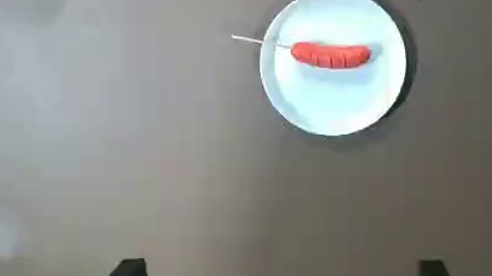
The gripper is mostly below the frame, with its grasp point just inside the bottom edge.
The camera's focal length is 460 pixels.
Query: Can you tell me how I should move the hand, sideways, vertically and forward or back, to get to the sausage? A rough figure will do.
Result: 3 centimetres right, then 6 centimetres up, then 42 centimetres forward
